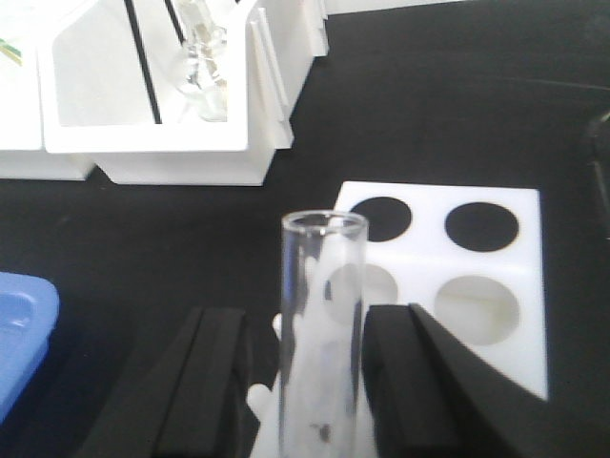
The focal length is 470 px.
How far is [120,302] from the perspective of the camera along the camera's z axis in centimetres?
28.0

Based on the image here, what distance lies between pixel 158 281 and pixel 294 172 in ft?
0.378

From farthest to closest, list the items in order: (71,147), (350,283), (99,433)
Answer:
1. (71,147)
2. (350,283)
3. (99,433)

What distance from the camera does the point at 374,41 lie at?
1.383ft

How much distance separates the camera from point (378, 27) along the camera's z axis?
43.7 centimetres

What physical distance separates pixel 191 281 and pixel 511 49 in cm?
30.2

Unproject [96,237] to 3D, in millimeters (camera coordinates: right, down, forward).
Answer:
(-143, 15, 324)

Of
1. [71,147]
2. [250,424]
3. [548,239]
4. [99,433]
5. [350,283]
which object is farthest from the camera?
[71,147]

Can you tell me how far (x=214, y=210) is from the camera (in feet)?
1.046

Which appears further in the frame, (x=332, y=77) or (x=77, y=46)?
(x=332, y=77)

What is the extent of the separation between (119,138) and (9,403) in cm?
15.5

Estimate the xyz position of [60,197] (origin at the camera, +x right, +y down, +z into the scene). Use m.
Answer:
(-0.188, -0.014, 0.363)

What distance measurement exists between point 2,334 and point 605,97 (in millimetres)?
406

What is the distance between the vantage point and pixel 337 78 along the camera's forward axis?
39.3 centimetres

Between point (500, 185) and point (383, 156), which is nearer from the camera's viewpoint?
point (500, 185)

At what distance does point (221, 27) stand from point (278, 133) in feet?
0.315

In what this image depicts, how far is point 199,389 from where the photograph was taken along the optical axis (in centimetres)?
7.6

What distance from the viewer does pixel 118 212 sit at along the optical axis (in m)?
0.337

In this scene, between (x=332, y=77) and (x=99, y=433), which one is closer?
(x=99, y=433)

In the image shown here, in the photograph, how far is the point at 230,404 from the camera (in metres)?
0.078

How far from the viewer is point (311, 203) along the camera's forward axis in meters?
0.305

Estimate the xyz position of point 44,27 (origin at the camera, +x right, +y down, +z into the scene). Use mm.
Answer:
(-170, -122, 307)

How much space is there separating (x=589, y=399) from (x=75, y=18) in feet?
1.232
